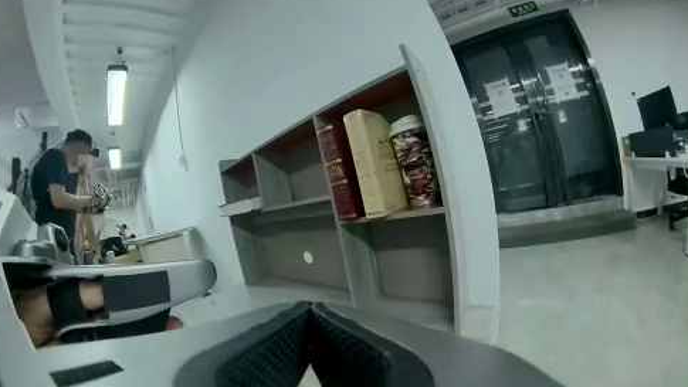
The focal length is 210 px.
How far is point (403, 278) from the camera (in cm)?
55.9
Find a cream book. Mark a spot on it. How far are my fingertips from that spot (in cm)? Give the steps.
Where the fingertips would meet: at (303, 297), depth ~ 10.7 cm
Cream book: at (375, 162), depth ~ 41.3 cm
Forward = object depth - fingertip depth = 41.3 - 10.7 = 30.6 cm
Right of the fingertips ~ 12.3 cm
Down from the fingertips ~ -12.1 cm
Distance = sqrt(forward**2 + right**2 + down**2) = sqrt(30.6**2 + 12.3**2 + (-12.1)**2) = 35.1 cm
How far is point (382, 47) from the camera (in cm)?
51.2
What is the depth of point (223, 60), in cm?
106.0
